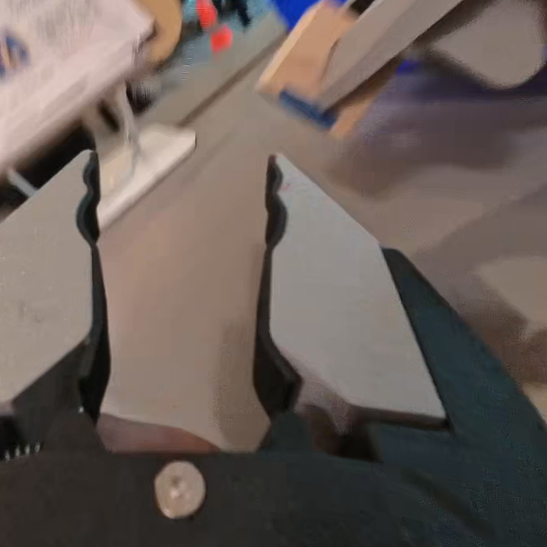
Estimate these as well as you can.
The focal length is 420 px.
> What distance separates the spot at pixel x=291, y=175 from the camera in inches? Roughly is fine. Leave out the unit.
5
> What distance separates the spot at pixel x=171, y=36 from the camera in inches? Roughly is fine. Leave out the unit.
15
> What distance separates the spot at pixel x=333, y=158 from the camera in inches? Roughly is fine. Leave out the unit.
13
